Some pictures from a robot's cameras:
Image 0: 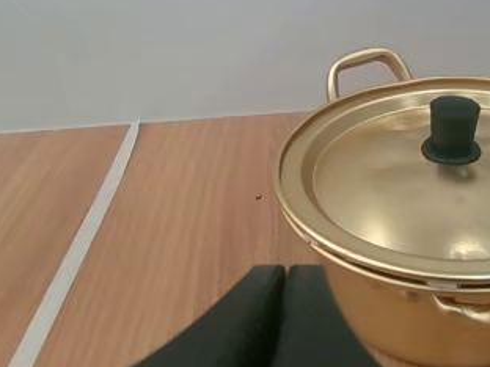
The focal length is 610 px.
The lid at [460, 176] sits 26 cm from the camera.
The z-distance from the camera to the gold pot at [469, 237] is 23 cm.
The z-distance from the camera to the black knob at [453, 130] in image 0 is 26 cm.
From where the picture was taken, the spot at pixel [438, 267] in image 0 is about 22 cm away.
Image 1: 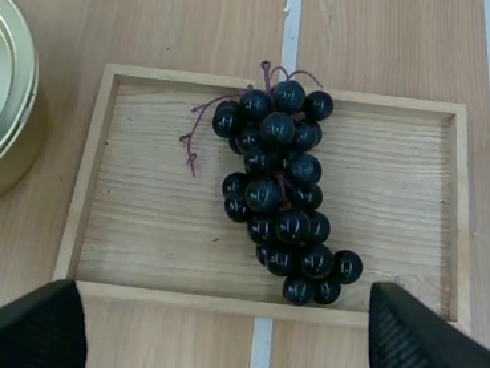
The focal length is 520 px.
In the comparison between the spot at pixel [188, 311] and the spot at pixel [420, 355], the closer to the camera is the spot at pixel [420, 355].
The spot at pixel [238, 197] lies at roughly 32 cm from the camera.
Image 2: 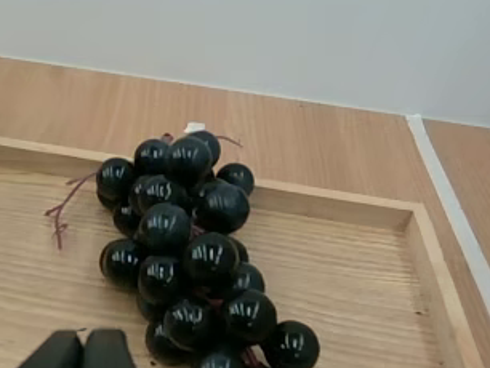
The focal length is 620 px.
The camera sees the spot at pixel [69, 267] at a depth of 29 cm.
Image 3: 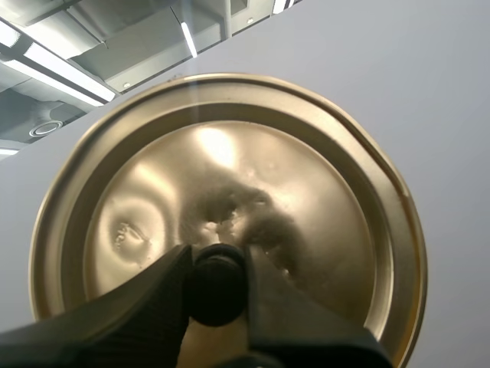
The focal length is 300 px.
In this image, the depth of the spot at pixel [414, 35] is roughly 34 cm.
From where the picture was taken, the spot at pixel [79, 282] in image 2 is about 28 cm away.
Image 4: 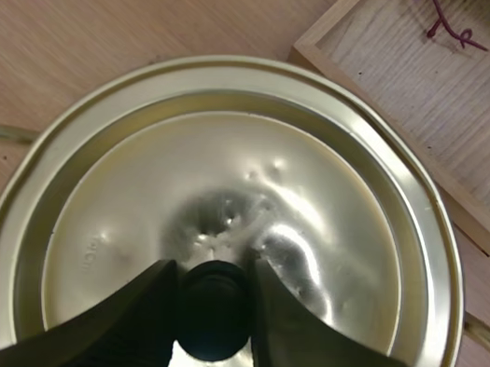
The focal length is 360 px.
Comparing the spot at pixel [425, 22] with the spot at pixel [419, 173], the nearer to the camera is the spot at pixel [419, 173].
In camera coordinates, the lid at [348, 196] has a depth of 14 cm.
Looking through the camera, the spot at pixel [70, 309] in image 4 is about 14 cm away.
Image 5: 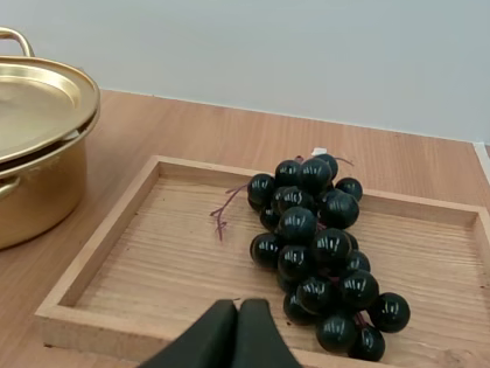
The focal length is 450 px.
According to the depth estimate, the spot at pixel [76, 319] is 24 cm from the camera.
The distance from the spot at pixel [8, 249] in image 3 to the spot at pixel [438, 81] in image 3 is 53 cm.
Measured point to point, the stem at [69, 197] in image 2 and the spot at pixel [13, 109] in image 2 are 12 cm apart.
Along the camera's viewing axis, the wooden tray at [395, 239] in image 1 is 34 cm out.
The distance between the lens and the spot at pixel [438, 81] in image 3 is 33 cm.
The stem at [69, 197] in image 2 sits 32 cm from the camera.
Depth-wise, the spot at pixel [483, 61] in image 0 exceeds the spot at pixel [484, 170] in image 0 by 20 cm.
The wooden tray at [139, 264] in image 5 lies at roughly 29 cm from the camera.
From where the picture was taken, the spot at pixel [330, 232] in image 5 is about 24 cm away.
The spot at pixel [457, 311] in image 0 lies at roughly 22 cm from the camera.
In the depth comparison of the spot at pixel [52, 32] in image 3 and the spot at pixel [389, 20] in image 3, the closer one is the spot at pixel [389, 20] in image 3.
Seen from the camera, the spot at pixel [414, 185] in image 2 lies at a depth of 42 cm.
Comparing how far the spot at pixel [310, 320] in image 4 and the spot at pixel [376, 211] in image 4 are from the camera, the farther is the spot at pixel [376, 211] in image 4.
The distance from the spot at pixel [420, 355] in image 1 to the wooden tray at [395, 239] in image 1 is 27 cm.
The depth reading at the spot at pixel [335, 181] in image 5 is 38 cm.
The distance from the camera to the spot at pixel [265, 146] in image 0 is 46 cm.
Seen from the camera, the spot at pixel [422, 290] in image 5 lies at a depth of 27 cm.
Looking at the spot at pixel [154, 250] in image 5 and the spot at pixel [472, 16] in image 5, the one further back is the spot at pixel [472, 16] in image 5.
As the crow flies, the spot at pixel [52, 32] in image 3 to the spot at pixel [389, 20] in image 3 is 229 cm.
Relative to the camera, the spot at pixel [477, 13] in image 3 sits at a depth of 34 cm.
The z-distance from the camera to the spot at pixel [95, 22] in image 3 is 204 cm.
